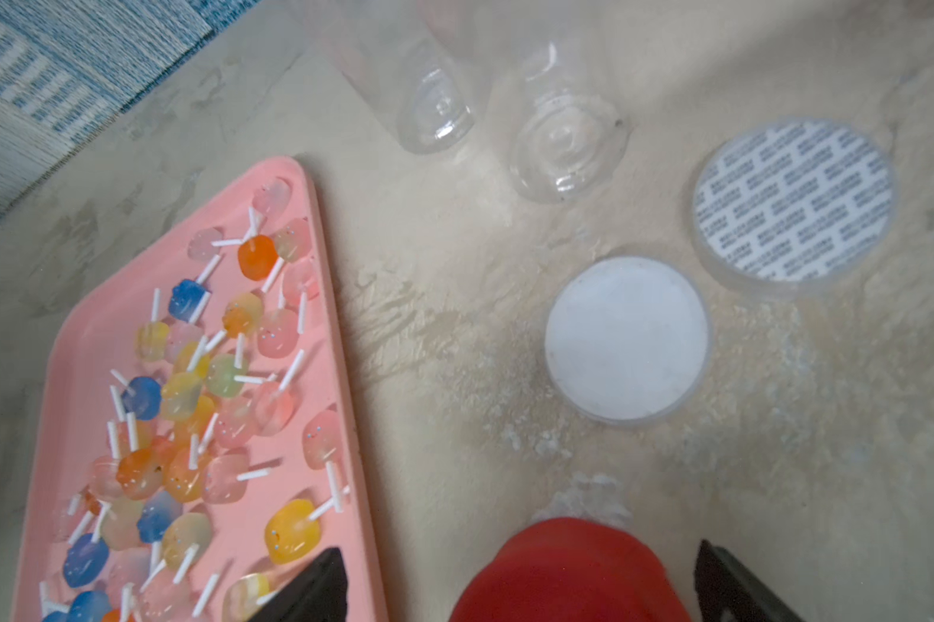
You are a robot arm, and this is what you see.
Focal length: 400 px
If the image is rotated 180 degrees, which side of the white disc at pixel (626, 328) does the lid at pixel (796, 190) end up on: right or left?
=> left
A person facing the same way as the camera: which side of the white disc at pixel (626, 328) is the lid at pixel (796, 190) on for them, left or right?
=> right
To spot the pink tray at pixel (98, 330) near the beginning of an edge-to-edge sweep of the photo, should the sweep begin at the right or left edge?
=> left
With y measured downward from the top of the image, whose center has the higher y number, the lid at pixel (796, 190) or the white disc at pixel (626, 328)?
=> the white disc
